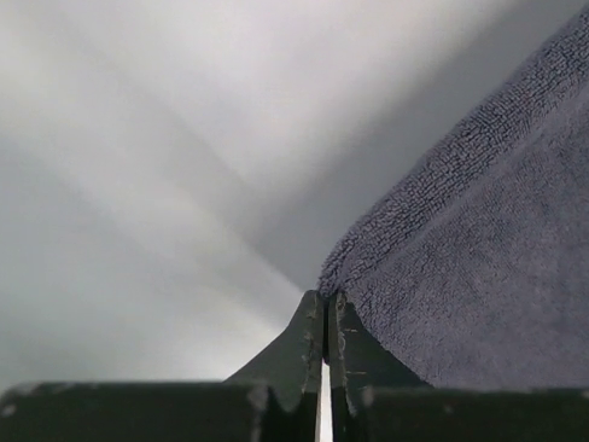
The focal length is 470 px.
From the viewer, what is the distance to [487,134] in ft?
0.525

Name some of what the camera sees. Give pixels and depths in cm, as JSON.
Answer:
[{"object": "towel", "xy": [546, 232], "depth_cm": 17.6}]

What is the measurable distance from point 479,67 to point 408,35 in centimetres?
3.2

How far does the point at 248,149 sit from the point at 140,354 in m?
0.094

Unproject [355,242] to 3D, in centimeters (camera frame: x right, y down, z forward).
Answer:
(2.1, 0.7, 15.9)

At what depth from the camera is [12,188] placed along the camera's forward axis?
17.7cm

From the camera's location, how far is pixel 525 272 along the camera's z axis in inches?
7.11

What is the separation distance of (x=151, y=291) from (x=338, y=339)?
110 mm

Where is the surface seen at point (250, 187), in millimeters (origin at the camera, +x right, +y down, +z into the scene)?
(-17, -13, 184)

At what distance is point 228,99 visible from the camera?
17.8 cm

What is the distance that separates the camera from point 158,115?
176mm

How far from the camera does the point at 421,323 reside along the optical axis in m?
0.178

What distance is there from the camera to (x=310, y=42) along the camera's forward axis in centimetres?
17.7

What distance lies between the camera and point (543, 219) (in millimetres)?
174

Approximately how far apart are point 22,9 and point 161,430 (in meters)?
0.180
